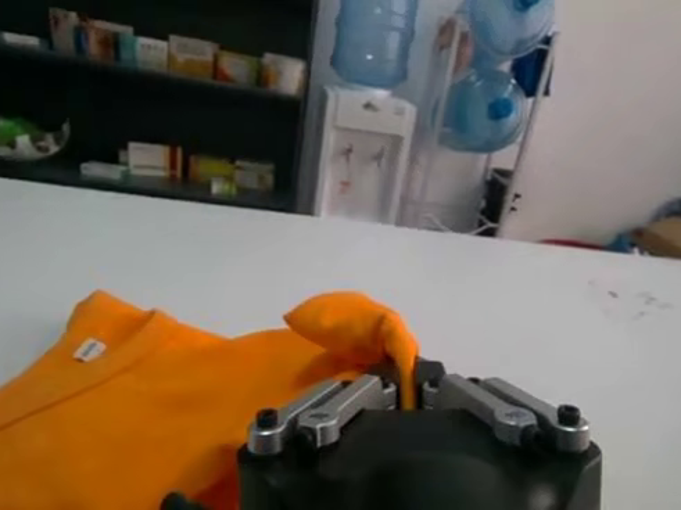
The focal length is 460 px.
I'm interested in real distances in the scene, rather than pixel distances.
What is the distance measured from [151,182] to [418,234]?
1.335m

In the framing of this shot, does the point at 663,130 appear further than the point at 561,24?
Yes

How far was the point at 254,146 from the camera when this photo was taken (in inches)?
71.89

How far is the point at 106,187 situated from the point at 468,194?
55.89 inches

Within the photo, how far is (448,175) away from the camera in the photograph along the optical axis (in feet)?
6.446

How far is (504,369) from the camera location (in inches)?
14.63

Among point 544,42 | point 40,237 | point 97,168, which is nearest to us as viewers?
point 40,237

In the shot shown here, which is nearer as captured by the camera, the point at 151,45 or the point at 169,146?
the point at 151,45

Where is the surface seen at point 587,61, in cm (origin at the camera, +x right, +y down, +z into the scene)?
(102.4, -80.3, 180.0)

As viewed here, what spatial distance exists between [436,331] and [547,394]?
0.351ft

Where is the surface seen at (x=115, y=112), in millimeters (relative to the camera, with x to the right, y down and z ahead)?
(-824, -523, 1754)

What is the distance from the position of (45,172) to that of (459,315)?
5.382 feet

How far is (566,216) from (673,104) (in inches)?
26.12

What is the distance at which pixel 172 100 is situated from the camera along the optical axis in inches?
68.70

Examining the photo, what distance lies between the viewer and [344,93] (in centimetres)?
144.7

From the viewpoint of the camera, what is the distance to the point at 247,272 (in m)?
0.466

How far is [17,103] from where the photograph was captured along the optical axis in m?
1.729

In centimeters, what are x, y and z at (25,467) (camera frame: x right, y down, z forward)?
(-15.5, 10.5, 23.7)

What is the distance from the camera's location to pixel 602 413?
0.334 m

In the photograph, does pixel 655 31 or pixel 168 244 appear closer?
pixel 168 244

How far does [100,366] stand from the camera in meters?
0.302

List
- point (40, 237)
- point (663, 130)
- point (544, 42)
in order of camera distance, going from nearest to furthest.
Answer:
point (40, 237) → point (544, 42) → point (663, 130)

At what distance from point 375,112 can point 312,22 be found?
0.418 metres
